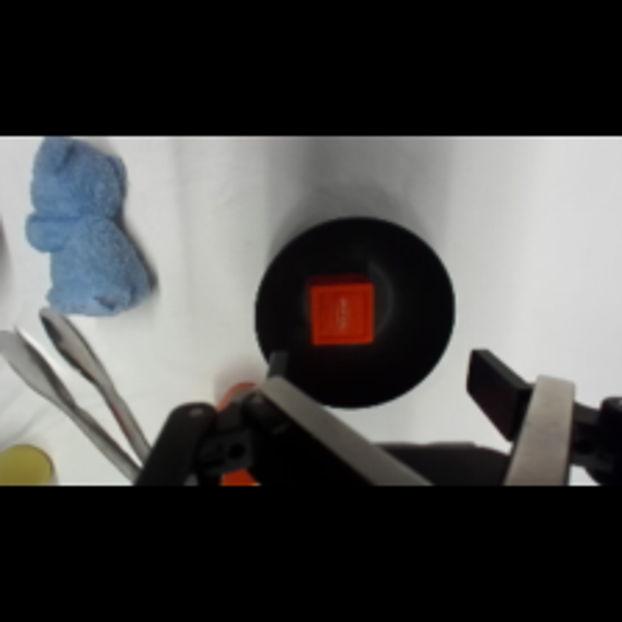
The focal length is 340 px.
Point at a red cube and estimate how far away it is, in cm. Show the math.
Pixel: (342, 312)
Endpoints: (309, 312), (373, 312)
Size in pixels = 373 - 309 = 64 px
Physical size ≈ 5.7 cm
Depth = focal length * physical size / size in pixels = 340 * 5.7 / 64 = 30.3 cm
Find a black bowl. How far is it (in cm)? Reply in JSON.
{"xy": [417, 284], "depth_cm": 31.9}
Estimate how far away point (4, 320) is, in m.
0.340
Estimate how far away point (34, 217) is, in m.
0.274
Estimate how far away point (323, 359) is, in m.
0.347
